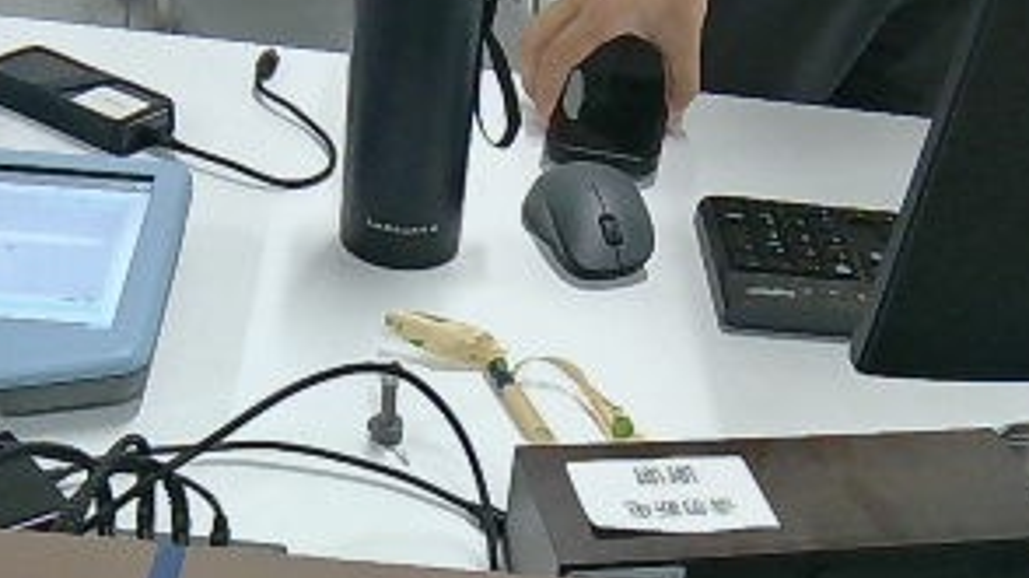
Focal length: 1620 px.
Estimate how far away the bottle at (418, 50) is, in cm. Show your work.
Physical size ≈ 6.7 cm
Opposite edges: (350, 47), (476, 54)
Size in the image = √((476 − 350)² + (54 − 47)²) = 126 px
Distance = focal length × physical size / size in the image = 1620 × 6.7 / 126 = 86.1 cm
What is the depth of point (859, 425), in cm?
85.5
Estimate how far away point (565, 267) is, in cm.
94.8
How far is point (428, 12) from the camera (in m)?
0.840
